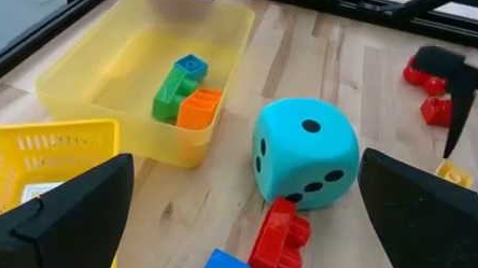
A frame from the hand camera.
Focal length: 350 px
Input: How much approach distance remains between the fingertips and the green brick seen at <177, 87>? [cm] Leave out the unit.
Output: 30
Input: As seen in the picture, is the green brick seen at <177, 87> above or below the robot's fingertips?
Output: Above.
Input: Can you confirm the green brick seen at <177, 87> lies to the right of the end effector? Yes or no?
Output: No.
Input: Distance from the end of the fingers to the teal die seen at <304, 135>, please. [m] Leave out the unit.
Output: 0.21
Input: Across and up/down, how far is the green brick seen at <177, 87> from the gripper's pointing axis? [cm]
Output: 6 to the left, then 6 down
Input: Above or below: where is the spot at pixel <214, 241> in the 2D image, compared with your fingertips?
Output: Below.
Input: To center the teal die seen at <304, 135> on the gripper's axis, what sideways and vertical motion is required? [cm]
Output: 7 to the right, then 7 down
